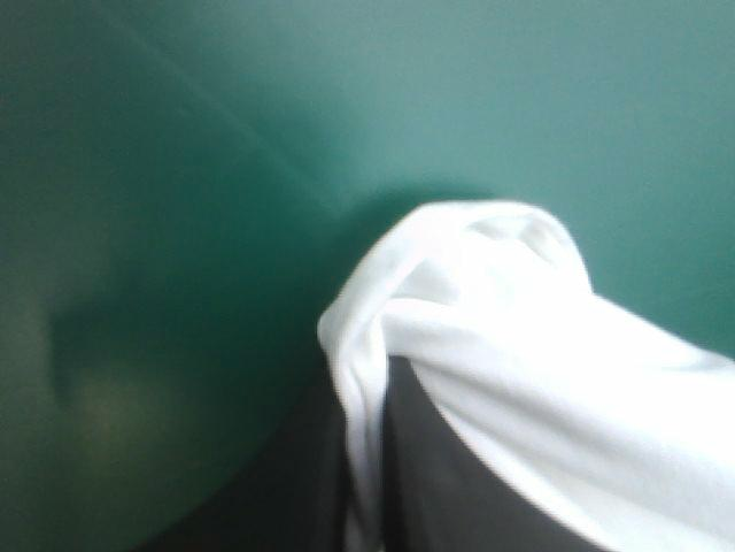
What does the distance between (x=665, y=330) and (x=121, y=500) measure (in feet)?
0.413

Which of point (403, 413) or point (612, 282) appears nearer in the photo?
point (403, 413)

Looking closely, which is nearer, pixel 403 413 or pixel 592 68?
pixel 403 413

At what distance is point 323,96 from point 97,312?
0.206 ft

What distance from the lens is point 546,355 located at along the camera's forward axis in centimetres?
11.7

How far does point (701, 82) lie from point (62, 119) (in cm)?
12.7

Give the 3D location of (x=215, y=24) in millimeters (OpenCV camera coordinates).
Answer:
(-28, -42, 107)

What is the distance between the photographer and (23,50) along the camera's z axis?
0.342ft

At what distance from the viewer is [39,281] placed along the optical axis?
113mm

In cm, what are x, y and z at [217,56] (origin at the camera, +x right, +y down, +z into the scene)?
(-2.7, -3.6, 10.8)

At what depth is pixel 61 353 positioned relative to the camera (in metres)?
0.116

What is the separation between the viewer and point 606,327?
0.122 m

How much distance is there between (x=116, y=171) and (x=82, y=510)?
7.3 cm

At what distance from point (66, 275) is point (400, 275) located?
2.60 inches

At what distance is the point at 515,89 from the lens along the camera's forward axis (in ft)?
0.379

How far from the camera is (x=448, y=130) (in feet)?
0.379

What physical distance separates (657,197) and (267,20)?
3.50 inches

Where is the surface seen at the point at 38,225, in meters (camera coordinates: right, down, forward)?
(-0.063, -0.004, 0.111)

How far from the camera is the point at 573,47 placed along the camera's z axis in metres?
0.115

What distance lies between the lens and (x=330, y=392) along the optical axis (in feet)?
0.322
